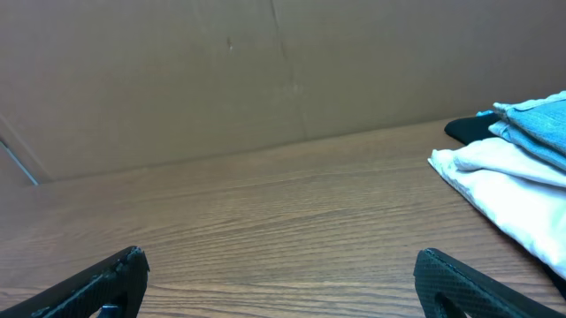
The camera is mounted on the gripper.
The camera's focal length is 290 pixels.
> How far away from the viewer does the brown cardboard wall at (221,71) sit? Report lengths in centimeters. Just the number.
59.2
> Do you have the scale in sight?
No
